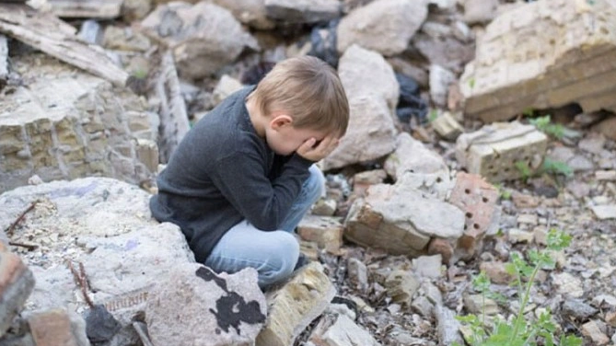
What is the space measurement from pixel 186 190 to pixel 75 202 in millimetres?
523

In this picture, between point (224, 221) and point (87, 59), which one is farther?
point (87, 59)

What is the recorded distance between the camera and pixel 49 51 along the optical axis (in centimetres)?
411

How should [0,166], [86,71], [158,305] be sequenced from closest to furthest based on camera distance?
1. [158,305]
2. [0,166]
3. [86,71]

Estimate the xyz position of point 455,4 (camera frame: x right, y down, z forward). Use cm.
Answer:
(121, -139, 585)

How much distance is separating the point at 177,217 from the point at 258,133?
20.7 inches

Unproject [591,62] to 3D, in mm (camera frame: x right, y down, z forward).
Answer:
(1830, -716, 4581)

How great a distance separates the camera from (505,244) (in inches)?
154

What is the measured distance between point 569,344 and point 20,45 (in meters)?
3.36

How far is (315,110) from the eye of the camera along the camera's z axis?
8.65 feet

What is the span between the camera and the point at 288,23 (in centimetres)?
573

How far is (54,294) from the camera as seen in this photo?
8.12 ft

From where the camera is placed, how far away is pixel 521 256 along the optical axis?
12.6 ft

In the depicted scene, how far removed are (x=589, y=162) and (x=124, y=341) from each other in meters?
3.39

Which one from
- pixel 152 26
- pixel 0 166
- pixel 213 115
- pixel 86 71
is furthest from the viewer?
pixel 152 26

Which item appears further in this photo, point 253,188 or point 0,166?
point 0,166

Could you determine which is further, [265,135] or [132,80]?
[132,80]

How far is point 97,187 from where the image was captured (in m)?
3.18

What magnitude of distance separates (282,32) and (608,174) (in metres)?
2.77

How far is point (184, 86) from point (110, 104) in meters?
1.41

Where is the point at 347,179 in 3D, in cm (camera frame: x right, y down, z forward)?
(25, 4, 441)

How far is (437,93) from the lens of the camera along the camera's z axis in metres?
5.23

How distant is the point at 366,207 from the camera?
12.1 ft
